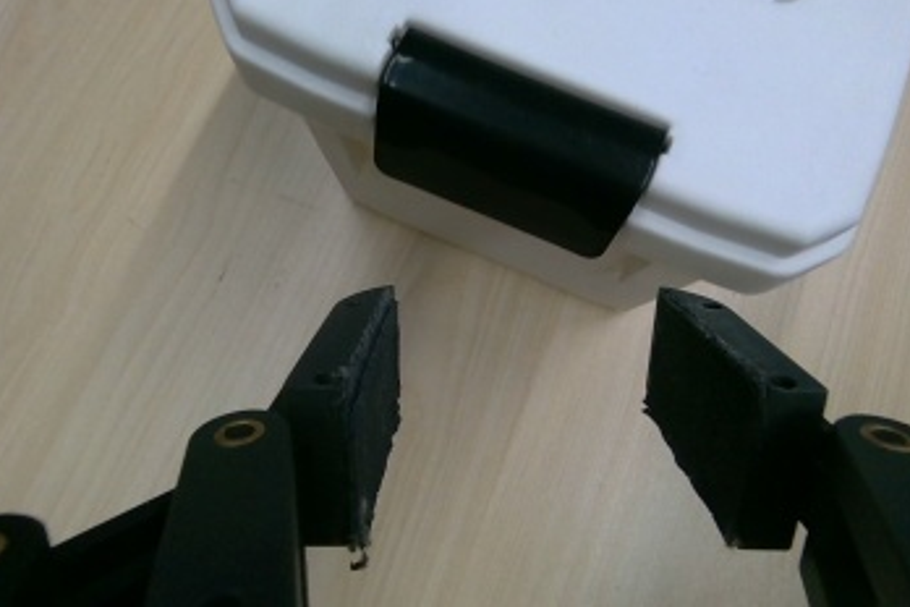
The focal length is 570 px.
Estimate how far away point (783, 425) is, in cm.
7.1
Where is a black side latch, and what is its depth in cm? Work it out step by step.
Position in the image: (500, 142)
Opposite edges: (381, 94), (638, 198)
Apparent size = √((638 - 381)² + (198 - 94)²) = 277 px
Physical size ≈ 6.6 cm
Depth = focal length · physical size / apparent size = 570 · 6.6 / 277 = 13.6 cm
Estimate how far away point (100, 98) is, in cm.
29.0
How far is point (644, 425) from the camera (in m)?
0.264
